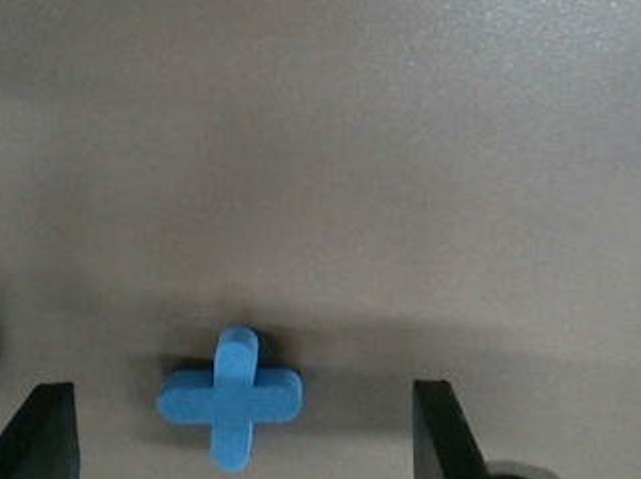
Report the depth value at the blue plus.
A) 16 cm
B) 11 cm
A
